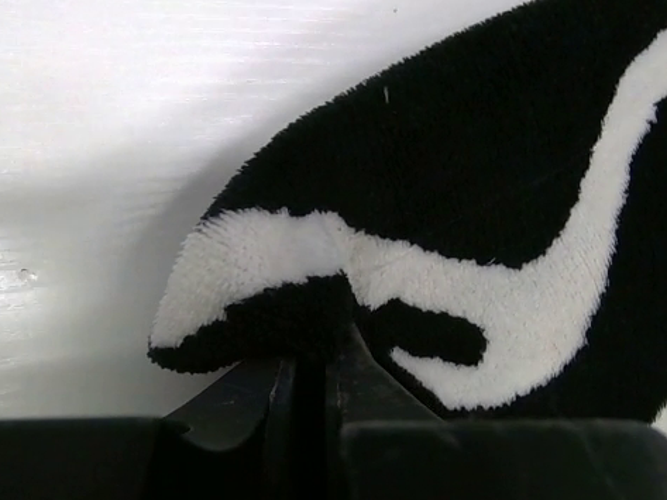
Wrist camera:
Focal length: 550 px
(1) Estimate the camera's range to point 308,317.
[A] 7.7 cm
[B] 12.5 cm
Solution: [B] 12.5 cm
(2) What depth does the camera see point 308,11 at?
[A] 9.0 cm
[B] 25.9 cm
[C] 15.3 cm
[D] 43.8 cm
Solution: [C] 15.3 cm
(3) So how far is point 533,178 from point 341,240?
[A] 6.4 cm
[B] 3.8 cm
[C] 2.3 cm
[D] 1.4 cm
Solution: [A] 6.4 cm
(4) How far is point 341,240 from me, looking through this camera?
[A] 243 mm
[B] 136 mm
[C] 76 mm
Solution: [B] 136 mm
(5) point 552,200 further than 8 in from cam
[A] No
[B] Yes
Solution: [A] No
